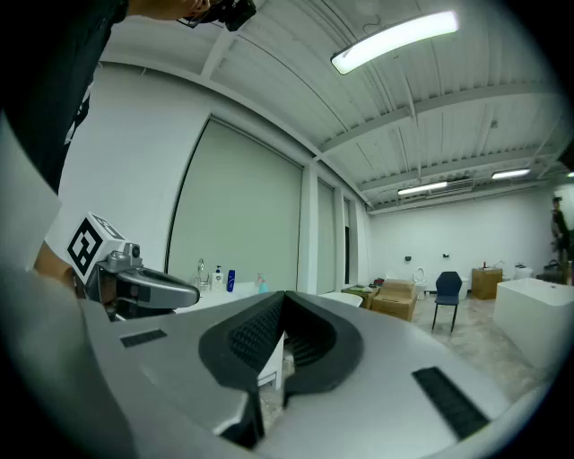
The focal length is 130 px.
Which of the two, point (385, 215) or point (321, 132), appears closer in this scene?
point (321, 132)

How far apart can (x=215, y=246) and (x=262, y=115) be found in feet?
5.172

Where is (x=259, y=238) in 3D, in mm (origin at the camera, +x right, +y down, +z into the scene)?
(-316, 129, 1492)

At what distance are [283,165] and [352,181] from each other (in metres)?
1.691

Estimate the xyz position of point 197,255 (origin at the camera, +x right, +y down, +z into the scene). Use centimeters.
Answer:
(-77.7, 23.9, 103.2)

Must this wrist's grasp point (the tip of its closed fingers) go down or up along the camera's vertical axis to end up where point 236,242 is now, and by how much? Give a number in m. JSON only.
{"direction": "down", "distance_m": 0.097}

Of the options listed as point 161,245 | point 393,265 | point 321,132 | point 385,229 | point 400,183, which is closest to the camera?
point 161,245

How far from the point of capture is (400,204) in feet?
10.887

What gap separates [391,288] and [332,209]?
1837 millimetres

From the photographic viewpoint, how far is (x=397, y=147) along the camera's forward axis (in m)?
1.742

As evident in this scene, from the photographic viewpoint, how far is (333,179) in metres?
2.548

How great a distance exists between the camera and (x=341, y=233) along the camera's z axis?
2560mm

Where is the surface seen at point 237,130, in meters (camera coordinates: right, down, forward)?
(-0.621, -1.190, 1.397)

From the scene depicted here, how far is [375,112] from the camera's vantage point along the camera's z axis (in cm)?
126.6

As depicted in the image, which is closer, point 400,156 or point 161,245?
point 161,245

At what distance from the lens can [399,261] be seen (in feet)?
10.693

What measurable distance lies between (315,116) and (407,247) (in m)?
4.111

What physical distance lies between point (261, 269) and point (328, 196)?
6.584ft

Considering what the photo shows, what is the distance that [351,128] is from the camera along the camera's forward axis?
1.619 meters

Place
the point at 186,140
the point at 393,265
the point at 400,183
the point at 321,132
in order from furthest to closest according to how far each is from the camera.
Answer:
the point at 393,265, the point at 400,183, the point at 321,132, the point at 186,140

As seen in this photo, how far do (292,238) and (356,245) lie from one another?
1.980m

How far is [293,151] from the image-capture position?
1848 mm

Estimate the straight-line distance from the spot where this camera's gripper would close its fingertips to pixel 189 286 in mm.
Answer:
134

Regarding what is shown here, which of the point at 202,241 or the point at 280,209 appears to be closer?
the point at 202,241

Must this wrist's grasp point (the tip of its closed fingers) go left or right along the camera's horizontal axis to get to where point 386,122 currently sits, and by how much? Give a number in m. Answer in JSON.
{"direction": "right", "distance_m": 1.246}

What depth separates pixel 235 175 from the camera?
1.370 metres

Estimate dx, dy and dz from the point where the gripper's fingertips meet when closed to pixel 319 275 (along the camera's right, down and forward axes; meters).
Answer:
(0.535, 0.749, 2.041)
